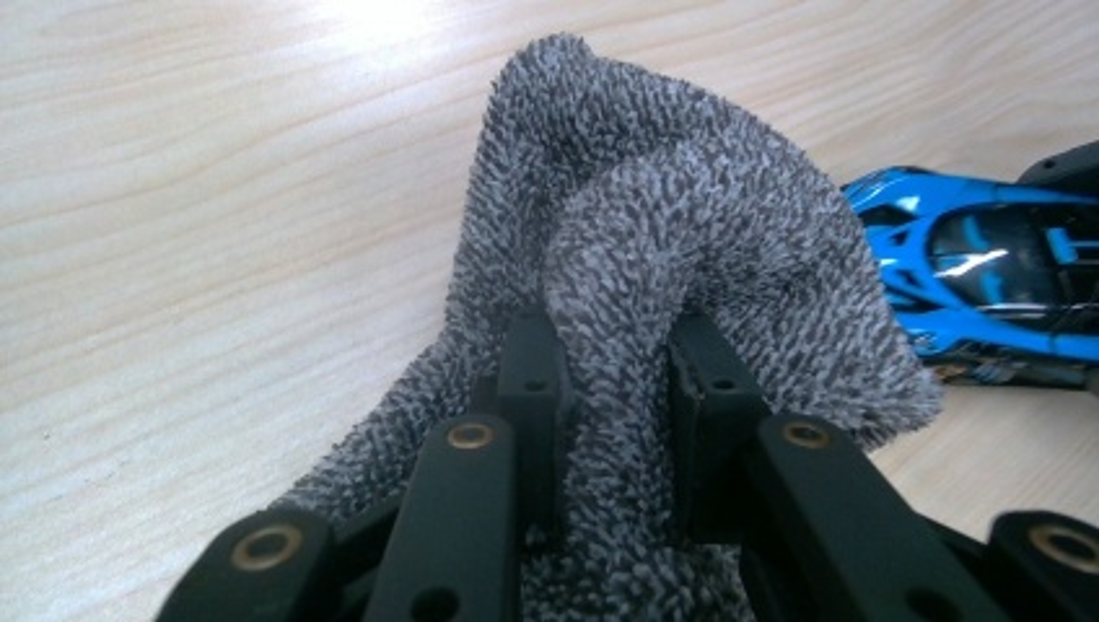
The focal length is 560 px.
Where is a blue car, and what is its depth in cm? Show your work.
Location: (983, 244)
Opposite edges: (963, 379), (979, 180)
Size in pixels = √((979 − 963)² + (379 − 180)²) = 200 px
Real size ≈ 6.2 cm
Distance from the camera = focal length × real size / size in pixels = 560 × 6.2 / 200 = 17.4 cm
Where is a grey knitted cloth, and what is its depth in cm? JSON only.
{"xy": [654, 213], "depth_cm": 9.3}
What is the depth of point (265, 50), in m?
0.176
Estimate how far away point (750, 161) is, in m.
0.098
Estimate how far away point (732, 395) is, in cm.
7.3
